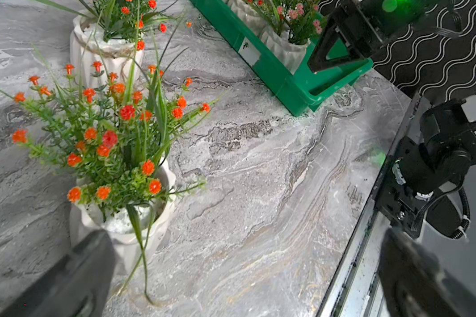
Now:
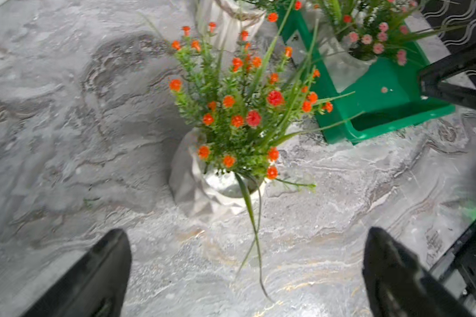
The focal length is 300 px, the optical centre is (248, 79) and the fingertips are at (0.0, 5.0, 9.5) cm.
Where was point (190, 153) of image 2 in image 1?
[78, 207]
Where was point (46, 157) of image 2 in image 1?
out of view
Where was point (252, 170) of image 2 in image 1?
[140, 194]
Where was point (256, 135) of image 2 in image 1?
[131, 157]
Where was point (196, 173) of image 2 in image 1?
[87, 223]
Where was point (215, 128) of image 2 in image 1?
[89, 167]
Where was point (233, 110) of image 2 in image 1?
[99, 141]
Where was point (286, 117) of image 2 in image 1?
[158, 129]
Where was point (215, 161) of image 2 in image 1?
[93, 200]
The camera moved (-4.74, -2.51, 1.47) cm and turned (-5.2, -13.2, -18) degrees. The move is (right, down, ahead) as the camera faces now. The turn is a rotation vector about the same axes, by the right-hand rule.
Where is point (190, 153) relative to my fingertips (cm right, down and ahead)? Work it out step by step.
Same point in image 1: (78, 207)
Lens distortion: small
Corrected for the turn = (78, 207) rotated by (5.2, 13.2, 18) degrees = (140, 124)
Parallax in x = 140 - 190 = -50 px
Pixels from centre = 140 - 248 = -108 px
Depth = (focal length * move right - pixels from centre * move ahead) / parallax = (300 * (-4.74) - (-108) * 1.47) / (-50) = (-1422 - (-158.76)) / (-50) = -1263.24 / (-50) = 25.3 cm
Right of the camera: about -4.9 cm
Down from the camera: about 5.8 cm
From the fingertips = (right, down, depth) - fingertips = (-4.9, 5.8, 25.3) - (0.0, 5.0, 9.5) = (-4.9, 0.8, 15.8) cm
Between the fingers? no
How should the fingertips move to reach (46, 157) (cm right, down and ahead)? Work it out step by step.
Same point in image 1: out of view, so can't triangulate
Estimated depth: about 28.2 cm
Right of the camera: about -19.0 cm
Down from the camera: about 6.9 cm
From the fingertips = (right, down, depth) - fingertips = (-19.0, 6.9, 28.2) - (0.0, 5.0, 9.5) = (-19.0, 1.9, 18.7) cm
Between the fingers? no
